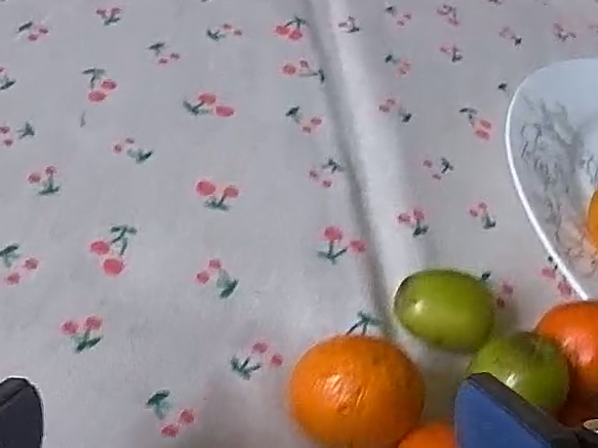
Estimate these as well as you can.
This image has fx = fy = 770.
If the green fruit located at (443, 307) and the orange located at (352, 390) were swept leftward together in the camera's view, which of the orange located at (352, 390) or the green fruit located at (443, 307) would be at the back, liable to be bumped from behind? Answer: the green fruit
If the image is read out row by row starting from the top, is the green fruit located at (443, 307) reached after the orange located at (352, 390)? Answer: no
From the camera's view, which way should the orange located at (352, 390) be slid if it is meant to get closer to the green fruit located at (443, 307) sideways: right or left? Answer: right
To get the white plate located at (586, 121) out of the picture by the shortest sideways route, do I slide it right or left? Answer: right
Measuring x from the photo's centre, increasing to the right, is the white plate located at (586, 121)'s horizontal error positive or negative? Answer: positive
